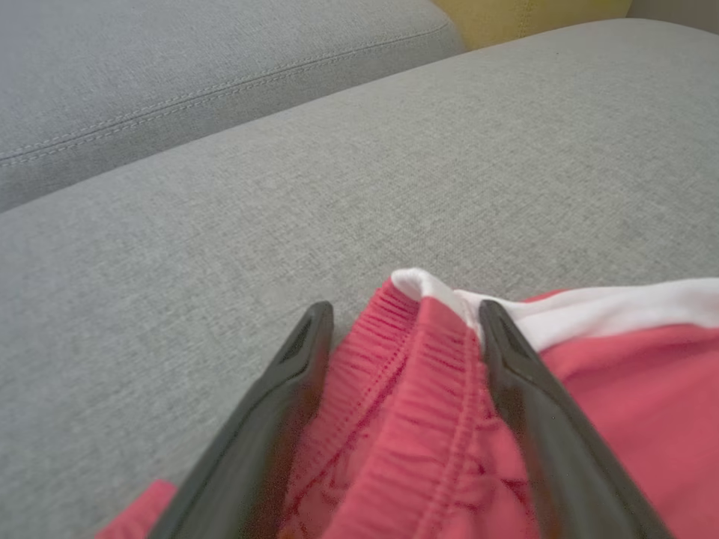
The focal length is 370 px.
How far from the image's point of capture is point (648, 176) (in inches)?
6.06

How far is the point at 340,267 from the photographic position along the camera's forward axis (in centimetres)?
12.9

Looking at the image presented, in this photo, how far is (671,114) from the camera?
7.68 inches

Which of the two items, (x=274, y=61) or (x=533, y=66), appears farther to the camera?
(x=274, y=61)

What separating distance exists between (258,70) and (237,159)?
209 millimetres

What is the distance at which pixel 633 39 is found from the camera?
298mm

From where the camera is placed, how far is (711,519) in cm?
6.0

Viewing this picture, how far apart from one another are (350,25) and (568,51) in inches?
8.95

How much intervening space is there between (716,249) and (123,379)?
0.688 ft

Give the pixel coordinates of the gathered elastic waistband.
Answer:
[407,389]

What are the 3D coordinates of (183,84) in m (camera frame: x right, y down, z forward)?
(-0.146, -0.155, 0.329)

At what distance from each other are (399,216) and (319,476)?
96mm

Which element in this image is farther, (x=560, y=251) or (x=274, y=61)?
(x=274, y=61)

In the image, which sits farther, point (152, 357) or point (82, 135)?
point (82, 135)

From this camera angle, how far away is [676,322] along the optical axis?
0.090 m

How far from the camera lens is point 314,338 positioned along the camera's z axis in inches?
3.60

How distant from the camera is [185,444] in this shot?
9.4 cm

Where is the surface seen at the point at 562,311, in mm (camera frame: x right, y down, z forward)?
(58, 12, 97)

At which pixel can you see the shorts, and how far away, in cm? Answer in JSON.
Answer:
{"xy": [675, 389], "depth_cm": 8.0}
